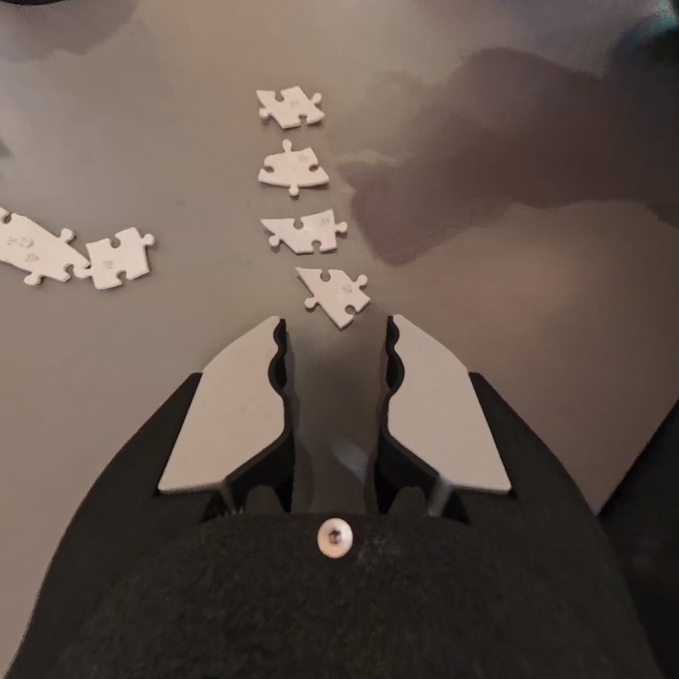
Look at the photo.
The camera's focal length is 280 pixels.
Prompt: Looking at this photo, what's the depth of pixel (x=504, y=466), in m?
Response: 0.064 m

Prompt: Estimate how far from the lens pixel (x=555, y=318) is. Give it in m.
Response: 0.162 m

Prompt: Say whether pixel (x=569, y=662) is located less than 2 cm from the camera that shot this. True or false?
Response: false

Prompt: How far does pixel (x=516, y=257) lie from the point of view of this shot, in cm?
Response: 16.8 cm

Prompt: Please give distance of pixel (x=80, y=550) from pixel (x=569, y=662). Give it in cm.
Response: 7.8 cm

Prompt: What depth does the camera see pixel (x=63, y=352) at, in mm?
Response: 143 mm

